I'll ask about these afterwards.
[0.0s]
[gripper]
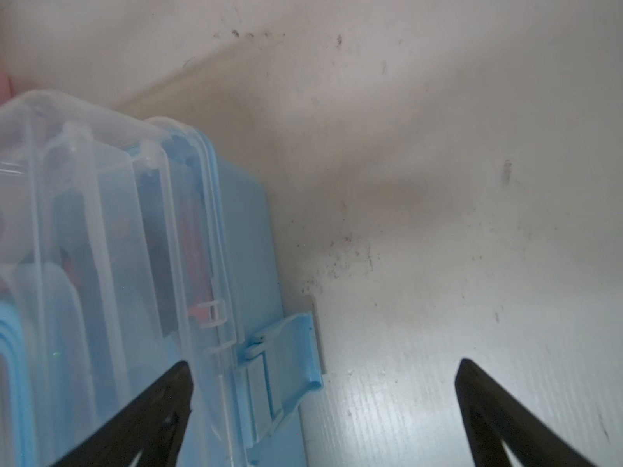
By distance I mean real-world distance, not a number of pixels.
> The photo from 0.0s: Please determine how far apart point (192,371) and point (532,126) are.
22.4 cm
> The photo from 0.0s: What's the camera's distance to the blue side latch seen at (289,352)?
16.7 cm
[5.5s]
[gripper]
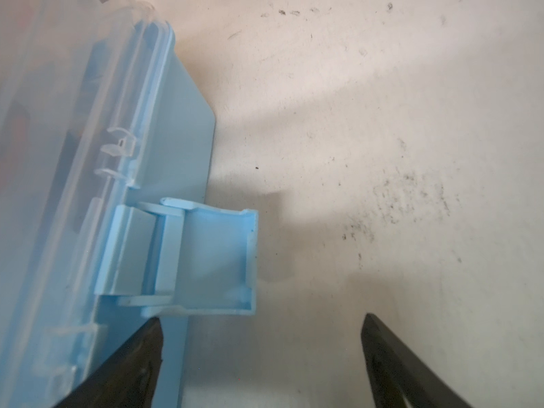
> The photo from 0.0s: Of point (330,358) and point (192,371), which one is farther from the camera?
Point (330,358)
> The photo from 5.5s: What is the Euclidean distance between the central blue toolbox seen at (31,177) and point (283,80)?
17.2 cm
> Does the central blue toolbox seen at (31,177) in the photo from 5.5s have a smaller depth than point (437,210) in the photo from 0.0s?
Yep
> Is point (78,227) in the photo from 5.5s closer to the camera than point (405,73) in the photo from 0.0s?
Yep
